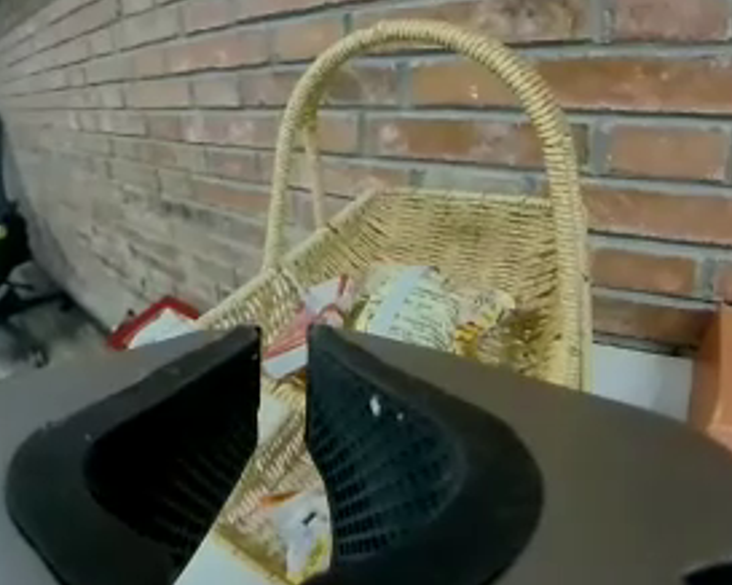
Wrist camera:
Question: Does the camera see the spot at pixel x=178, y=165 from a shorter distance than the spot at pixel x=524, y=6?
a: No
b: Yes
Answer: a: No

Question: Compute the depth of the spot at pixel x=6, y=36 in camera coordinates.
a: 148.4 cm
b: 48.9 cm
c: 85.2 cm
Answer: c: 85.2 cm

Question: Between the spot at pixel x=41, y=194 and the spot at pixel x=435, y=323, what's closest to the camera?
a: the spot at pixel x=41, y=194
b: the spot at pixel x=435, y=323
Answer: b: the spot at pixel x=435, y=323

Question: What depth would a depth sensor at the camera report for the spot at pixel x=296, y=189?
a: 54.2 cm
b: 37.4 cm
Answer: a: 54.2 cm

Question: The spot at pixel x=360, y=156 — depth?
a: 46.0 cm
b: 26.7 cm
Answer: a: 46.0 cm

